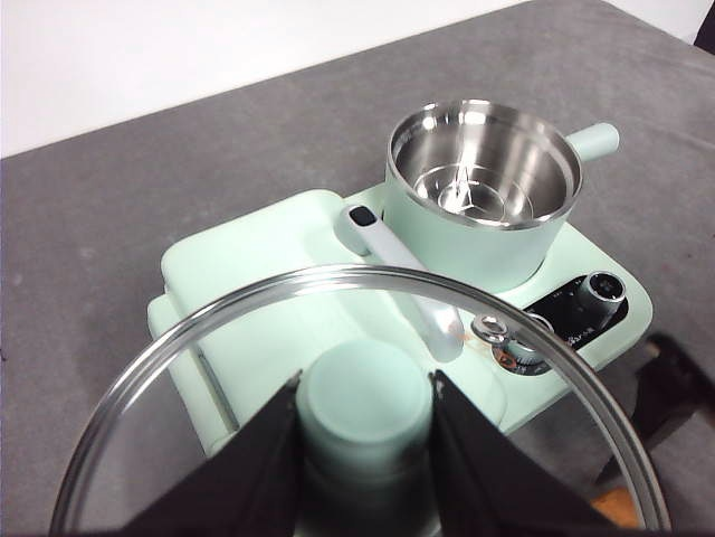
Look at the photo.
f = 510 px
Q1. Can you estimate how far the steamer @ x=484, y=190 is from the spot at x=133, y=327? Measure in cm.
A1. My estimate is 34.1 cm.

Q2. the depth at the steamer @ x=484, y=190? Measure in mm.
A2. 466 mm, roughly.

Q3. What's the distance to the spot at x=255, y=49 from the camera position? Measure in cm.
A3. Close to 69.2 cm.

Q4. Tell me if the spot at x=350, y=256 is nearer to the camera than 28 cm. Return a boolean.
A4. False

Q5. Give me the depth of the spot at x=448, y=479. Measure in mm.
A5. It's about 98 mm away.

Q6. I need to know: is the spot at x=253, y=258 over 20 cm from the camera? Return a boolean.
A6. True

